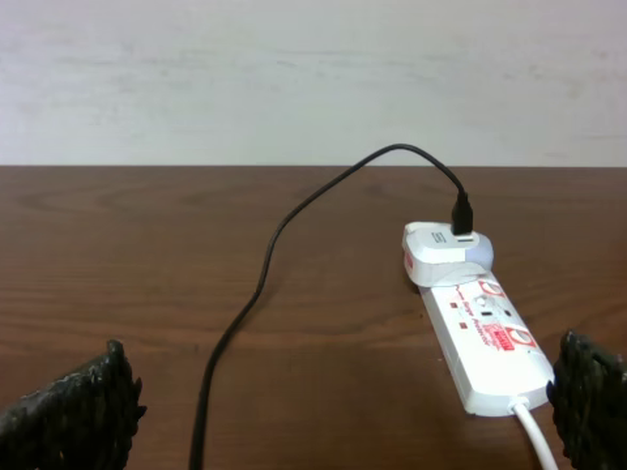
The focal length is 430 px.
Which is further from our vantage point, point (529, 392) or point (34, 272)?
point (34, 272)

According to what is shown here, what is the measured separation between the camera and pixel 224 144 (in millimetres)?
603

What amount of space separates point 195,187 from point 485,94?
0.414m

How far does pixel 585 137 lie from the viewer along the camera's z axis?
0.604 meters

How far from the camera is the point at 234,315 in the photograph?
1.159 ft

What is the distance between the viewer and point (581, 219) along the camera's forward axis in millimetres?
483

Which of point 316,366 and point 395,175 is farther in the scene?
point 395,175

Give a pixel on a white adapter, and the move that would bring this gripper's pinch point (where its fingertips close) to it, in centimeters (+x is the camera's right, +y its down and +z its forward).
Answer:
(446, 251), offset (10.0, -2.2, 23.5)

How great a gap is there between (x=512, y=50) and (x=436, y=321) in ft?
1.363

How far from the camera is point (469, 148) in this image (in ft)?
2.005

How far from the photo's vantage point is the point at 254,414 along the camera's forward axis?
0.898 feet

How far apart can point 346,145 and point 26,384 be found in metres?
0.457

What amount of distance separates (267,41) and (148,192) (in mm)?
243

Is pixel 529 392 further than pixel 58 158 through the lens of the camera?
No

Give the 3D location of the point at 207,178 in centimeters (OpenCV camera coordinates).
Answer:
(-14.4, -7.8, 58.6)

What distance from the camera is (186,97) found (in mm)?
569

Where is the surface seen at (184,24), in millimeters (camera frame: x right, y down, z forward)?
(-157, -258, 524)

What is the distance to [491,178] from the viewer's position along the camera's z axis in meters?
0.588
